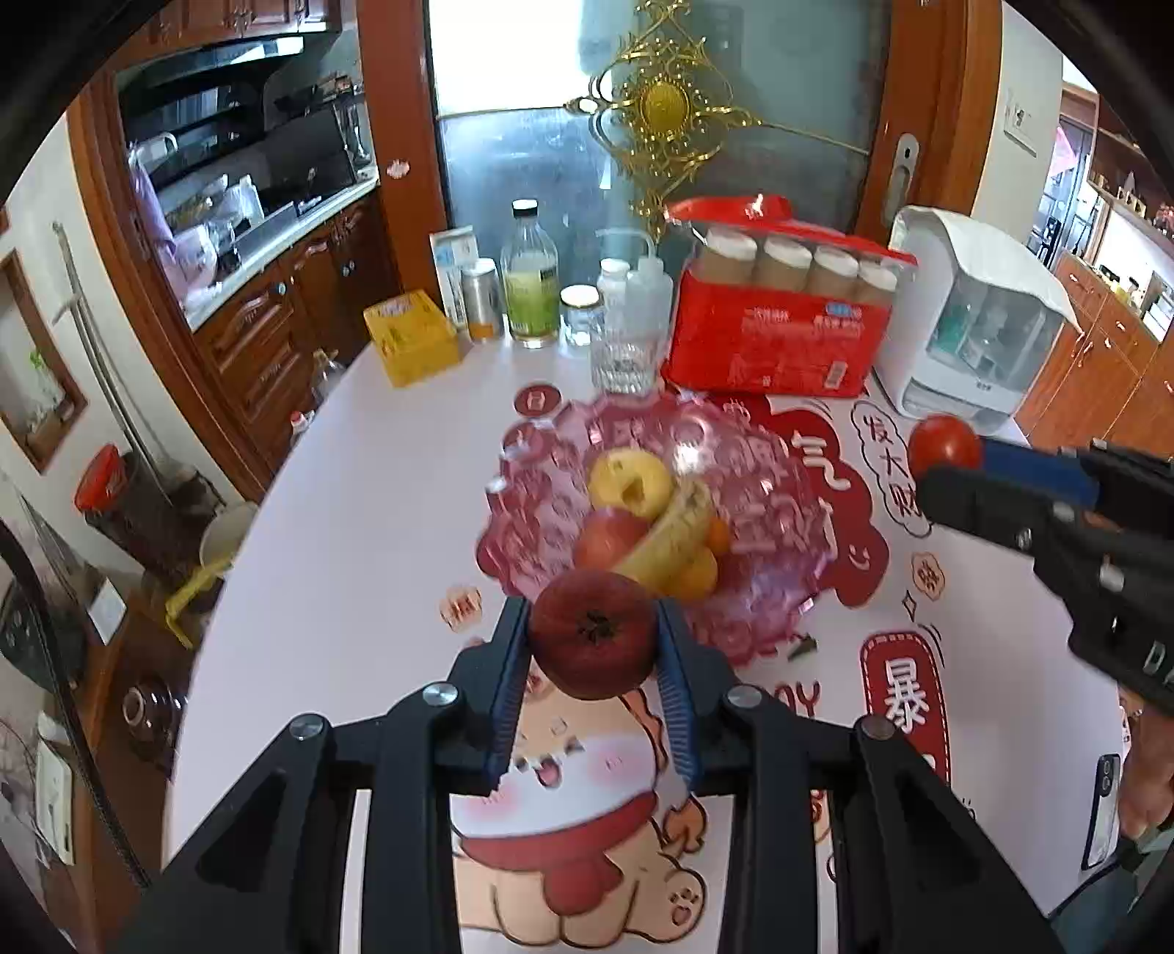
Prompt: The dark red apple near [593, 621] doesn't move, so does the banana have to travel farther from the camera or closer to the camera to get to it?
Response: Closer.

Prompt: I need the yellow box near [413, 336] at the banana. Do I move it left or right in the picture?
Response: Right.

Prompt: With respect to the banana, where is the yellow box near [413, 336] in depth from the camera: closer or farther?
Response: Farther.

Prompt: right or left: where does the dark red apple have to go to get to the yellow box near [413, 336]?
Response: Left.

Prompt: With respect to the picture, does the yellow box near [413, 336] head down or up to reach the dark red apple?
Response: Down.

